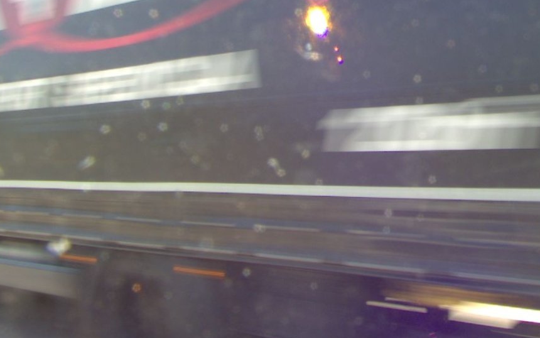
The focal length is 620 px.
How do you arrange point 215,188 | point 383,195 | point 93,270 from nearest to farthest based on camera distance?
point 383,195 < point 215,188 < point 93,270

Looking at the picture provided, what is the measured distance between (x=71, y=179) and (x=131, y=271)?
2.45 ft

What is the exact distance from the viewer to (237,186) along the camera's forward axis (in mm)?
3566

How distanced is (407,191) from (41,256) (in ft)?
11.7

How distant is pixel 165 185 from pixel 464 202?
6.59 feet

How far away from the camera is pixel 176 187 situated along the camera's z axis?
3912 millimetres

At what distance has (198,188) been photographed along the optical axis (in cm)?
378

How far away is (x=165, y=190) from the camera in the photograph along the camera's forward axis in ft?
13.0

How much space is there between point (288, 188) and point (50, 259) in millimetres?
2501

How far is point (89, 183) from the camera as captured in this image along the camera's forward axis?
4459mm

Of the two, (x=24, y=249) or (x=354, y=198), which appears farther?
(x=24, y=249)

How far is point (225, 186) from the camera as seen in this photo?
363 cm

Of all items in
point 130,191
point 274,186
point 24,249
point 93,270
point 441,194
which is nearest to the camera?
point 441,194

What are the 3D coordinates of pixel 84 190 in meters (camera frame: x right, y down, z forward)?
(-1.24, 0.13, 4.49)

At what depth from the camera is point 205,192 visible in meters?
3.72

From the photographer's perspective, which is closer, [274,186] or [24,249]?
[274,186]

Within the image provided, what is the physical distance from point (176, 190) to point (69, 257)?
1383 mm

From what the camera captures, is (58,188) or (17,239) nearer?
(58,188)

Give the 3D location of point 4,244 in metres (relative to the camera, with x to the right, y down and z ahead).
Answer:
(-2.21, 0.61, 5.68)

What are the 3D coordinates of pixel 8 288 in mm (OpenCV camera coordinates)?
(-2224, 996, 5815)

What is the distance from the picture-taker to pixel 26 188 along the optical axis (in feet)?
16.3

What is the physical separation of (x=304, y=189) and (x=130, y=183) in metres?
1.43

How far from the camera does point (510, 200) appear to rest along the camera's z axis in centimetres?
248
